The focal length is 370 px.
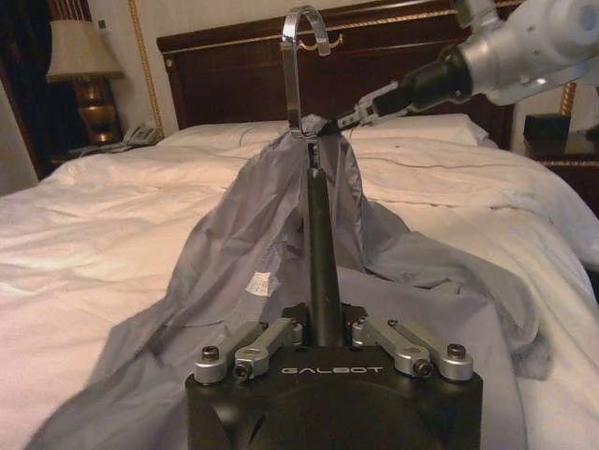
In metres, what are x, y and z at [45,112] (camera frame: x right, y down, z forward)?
(-2.175, -0.988, 3.110)

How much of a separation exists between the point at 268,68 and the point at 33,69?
226.2cm

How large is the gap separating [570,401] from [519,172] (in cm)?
65.5

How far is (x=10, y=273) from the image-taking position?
27.42 inches

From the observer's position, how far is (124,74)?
2470 millimetres

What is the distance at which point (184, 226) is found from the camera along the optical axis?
33.73 inches

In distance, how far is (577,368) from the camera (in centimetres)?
39.7

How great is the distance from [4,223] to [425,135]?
1420 millimetres

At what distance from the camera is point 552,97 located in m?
1.615

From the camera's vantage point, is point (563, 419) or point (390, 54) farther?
point (390, 54)

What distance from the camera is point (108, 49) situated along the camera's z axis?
2479 mm

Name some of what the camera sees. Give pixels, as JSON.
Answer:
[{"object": "hanger", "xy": [292, 82]}]

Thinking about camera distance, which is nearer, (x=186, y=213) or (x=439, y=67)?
(x=439, y=67)

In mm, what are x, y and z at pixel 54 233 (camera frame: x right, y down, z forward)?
(-608, 12, 903)

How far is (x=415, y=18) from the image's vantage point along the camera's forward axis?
1681mm

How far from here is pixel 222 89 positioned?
2203 millimetres

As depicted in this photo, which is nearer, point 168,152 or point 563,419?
point 563,419

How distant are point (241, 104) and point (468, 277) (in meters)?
2.004
